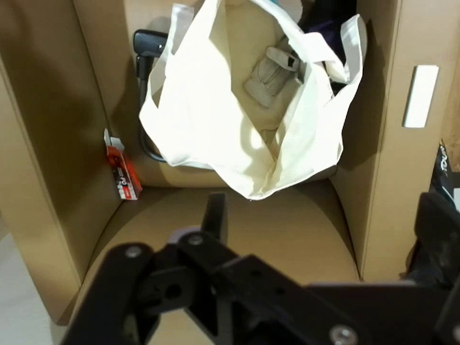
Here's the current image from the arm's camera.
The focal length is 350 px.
- I'd like to know the width of the power bank at pixel (420, 97). Use cm. Round it.
- approx. 4 cm
- Estimate the actual length of the power bank at pixel (420, 97). Use cm. Round it.
- approx. 9 cm
- From the camera, how far is the power bank at pixel (420, 97) (cm)? Round it.
- approx. 52 cm
- Please give distance of the red-and-white packet at pixel (124, 173) from the power bank at pixel (420, 97). Use cm. Round it.
- approx. 66 cm
